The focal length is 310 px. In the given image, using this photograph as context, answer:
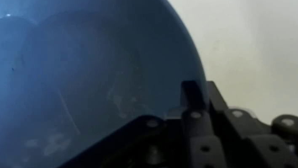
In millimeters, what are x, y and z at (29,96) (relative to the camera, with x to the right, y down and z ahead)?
(-81, 8, 207)

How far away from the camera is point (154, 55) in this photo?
0.187 m

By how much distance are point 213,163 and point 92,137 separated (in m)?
0.133

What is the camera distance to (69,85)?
0.689 ft

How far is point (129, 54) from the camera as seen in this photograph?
19.9 cm

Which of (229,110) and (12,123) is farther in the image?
(12,123)

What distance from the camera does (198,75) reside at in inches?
6.35

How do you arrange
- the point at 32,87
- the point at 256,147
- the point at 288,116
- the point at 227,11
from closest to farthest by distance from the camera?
1. the point at 256,147
2. the point at 288,116
3. the point at 32,87
4. the point at 227,11

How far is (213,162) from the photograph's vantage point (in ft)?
0.305

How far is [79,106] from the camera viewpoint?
0.697ft

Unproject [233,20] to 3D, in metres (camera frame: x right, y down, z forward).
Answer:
(0.140, -0.105, 0.509)

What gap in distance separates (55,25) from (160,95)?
0.082 m

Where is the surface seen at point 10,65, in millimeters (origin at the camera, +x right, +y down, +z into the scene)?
(-91, -13, 202)

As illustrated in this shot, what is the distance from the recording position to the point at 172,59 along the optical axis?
0.175m

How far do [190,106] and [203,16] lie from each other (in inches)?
14.74

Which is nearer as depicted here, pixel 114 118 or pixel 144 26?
pixel 144 26

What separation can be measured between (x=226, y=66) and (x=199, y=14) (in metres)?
0.101

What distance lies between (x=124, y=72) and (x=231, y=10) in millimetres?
354

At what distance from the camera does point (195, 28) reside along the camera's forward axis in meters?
0.486

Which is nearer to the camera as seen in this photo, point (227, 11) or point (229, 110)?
point (229, 110)

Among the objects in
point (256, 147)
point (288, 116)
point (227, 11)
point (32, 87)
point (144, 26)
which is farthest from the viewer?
point (227, 11)

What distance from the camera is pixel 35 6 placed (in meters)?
0.190

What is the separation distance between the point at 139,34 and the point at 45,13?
64 millimetres
